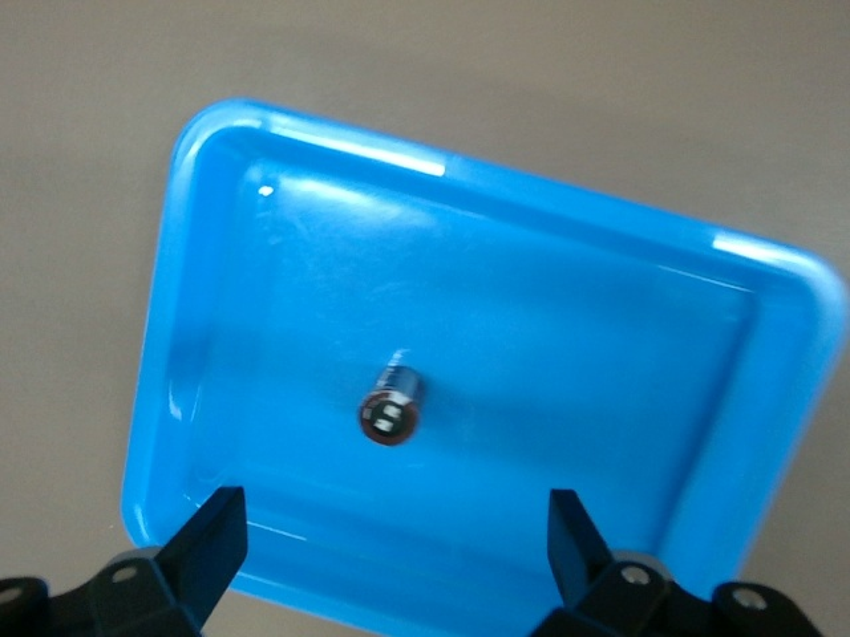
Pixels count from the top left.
Question: How far do I shift left or right to line up with the capacitor at (x=391, y=405)? Answer in centimetres.
Answer: 0.8 cm left

Question: To center the gripper's aim on the blue tray at (x=630, y=354), which vertical direction in the camera picture?
Answer: up

Question: To have my jaws aim straight at the capacitor at (x=391, y=405), which way in my camera view: up or down?
Answer: up

Question: Which way to the blue tray at (x=630, y=354) from the tool tip, left or right?
Answer: right

Question: Given the gripper's current pointing direction, how far ahead of the fingertips is the blue tray at (x=630, y=354)? Answer in centimetres.
Answer: 12.0 cm

Question: Please estimate how far the capacitor at (x=391, y=405) lies ahead of the gripper tips along its pointing axis. Answer in centimetres.
Answer: 8.9 cm

